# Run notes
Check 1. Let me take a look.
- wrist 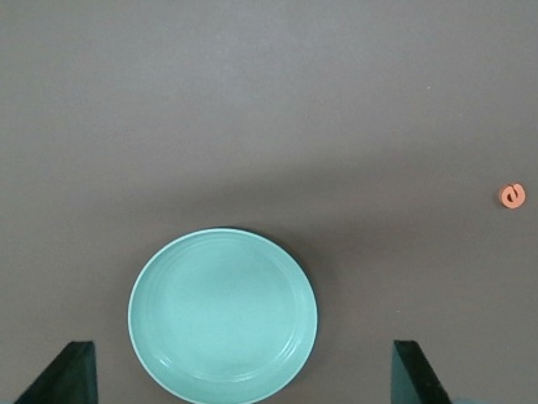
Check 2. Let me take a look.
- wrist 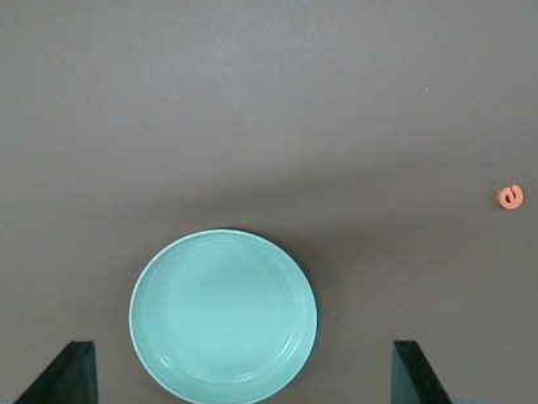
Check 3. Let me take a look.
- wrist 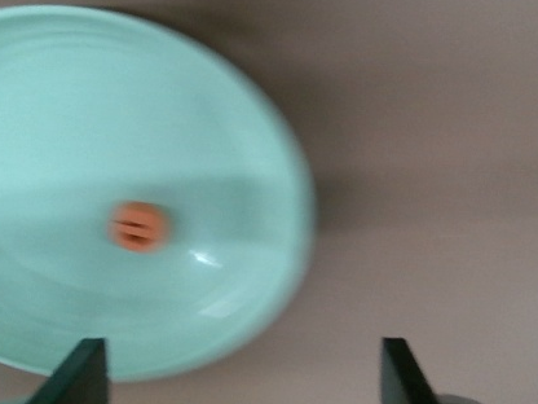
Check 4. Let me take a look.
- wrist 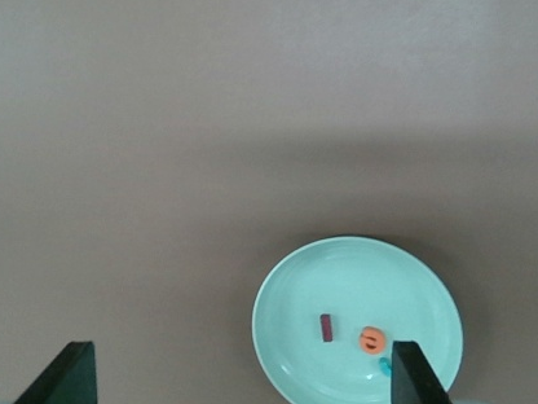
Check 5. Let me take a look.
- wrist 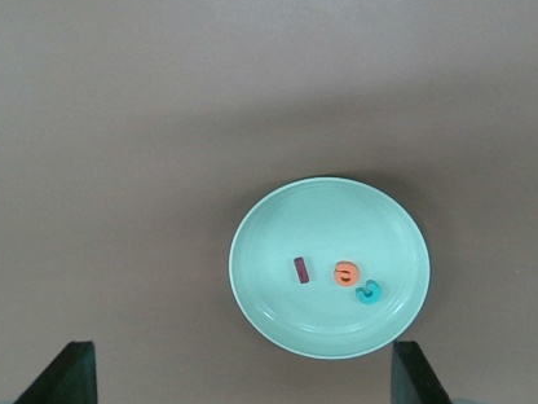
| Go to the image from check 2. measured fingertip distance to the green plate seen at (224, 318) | 402mm |
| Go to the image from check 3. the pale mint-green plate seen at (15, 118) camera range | 220mm |
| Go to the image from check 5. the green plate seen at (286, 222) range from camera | 508mm |
